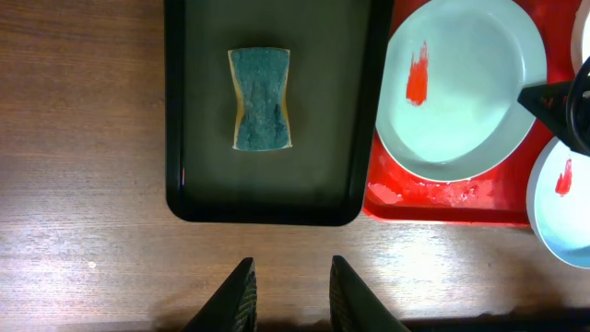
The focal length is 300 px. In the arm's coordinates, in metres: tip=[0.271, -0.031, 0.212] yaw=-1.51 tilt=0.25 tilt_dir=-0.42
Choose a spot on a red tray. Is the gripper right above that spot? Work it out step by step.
Red tray: pixel (480, 201)
Where the gripper would land: (269, 149)
Offset right in the image ≈ 0.249 m
Offset up in the image ≈ -0.065 m
Image right, in the arm's axes = (cos(yaw), sin(yaw)) = (cos(-1.51), sin(-1.51)) = (0.061, -0.998)
Image up, in the arm's axes = (-sin(yaw), cos(yaw)) = (0.998, 0.061)
Move = offset right × image right + offset up × image up = 0.249 × (0.061, -0.998) + (-0.065) × (0.998, 0.061) = (-0.050, -0.252) m
Goal = tip + move = (0.271, -0.031) + (-0.050, -0.252) = (0.221, -0.283) m
Length of the move = √((-0.050)² + (-0.252)²) = 0.257 m
Lined up (within 0.02 m)? 0.257 ≥ 0.02, so no
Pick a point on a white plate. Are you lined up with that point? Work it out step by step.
White plate: pixel (449, 137)
Where the gripper would land: (269, 149)
Offset right in the image ≈ 0.196 m
Offset up in the image ≈ 0.012 m
Image right, in the arm's axes = (cos(yaw), sin(yaw)) = (cos(-1.51), sin(-1.51)) = (0.061, -0.998)
Image up, in the arm's axes = (-sin(yaw), cos(yaw)) = (0.998, 0.061)
Move = offset right × image right + offset up × image up = 0.196 × (0.061, -0.998) + 0.012 × (0.998, 0.061) = (0.024, -0.195) m
Goal = tip + move = (0.271, -0.031) + (0.024, -0.195) = (0.295, -0.226) m
Length of the move = √(0.024² + (-0.195)²) = 0.196 m
Lined up (within 0.02 m)? 0.196 ≥ 0.02, so no
